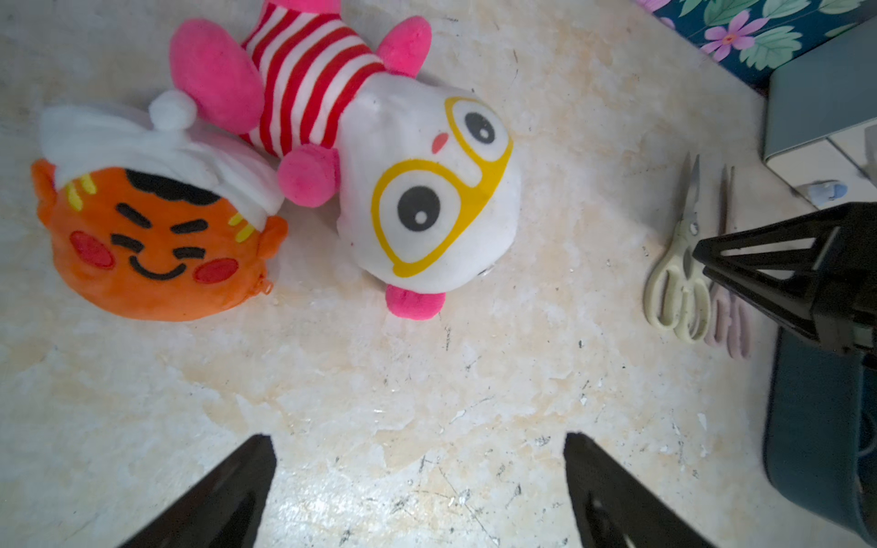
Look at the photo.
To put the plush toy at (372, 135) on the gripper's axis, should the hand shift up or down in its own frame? up
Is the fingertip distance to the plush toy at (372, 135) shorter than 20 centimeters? Yep
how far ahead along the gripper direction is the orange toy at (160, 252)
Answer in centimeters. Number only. 6.2
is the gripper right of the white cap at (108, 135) Yep
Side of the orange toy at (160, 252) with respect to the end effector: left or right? left
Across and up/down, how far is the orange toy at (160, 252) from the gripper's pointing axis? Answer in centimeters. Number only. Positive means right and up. -11.6, 3.6
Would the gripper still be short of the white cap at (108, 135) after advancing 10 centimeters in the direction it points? Nope
